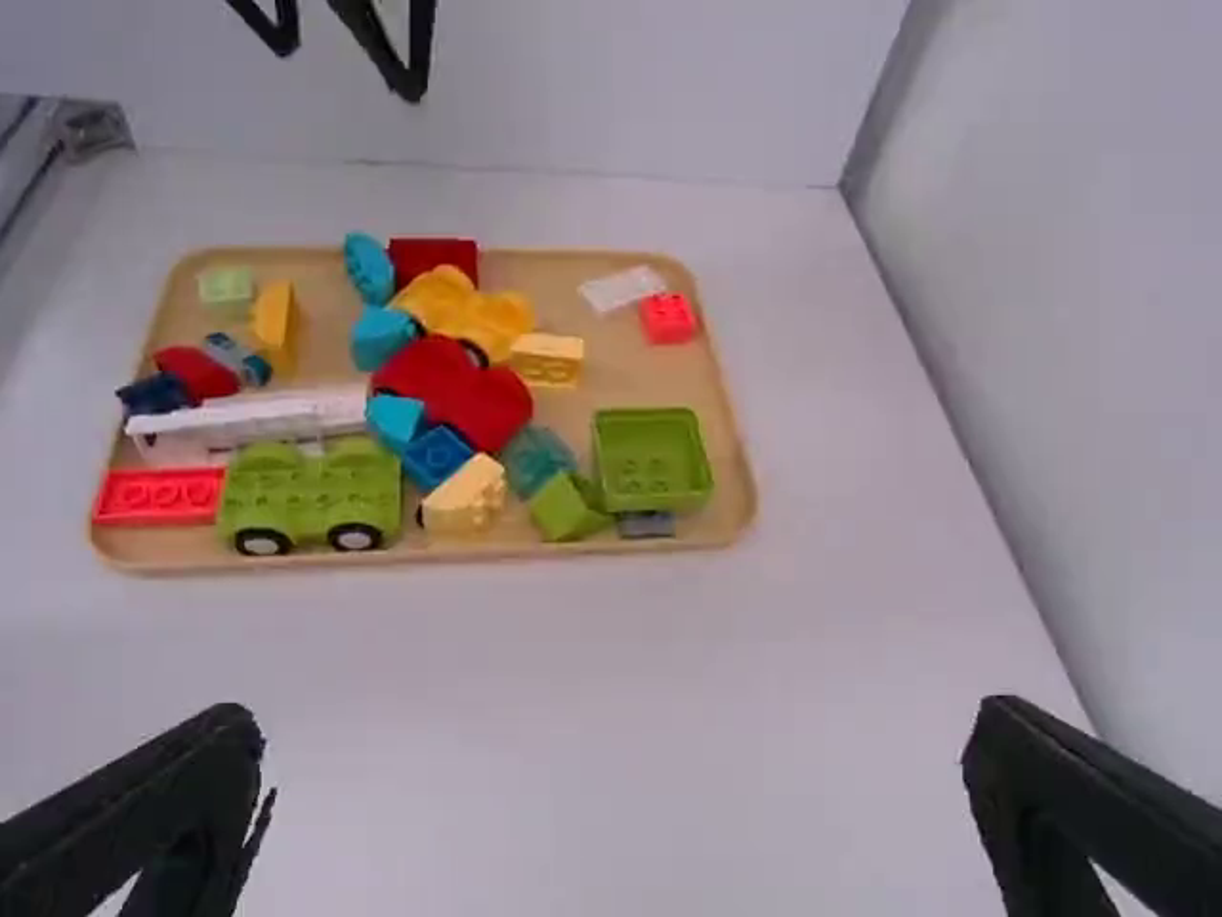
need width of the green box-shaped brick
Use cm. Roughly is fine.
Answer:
About 7 cm.
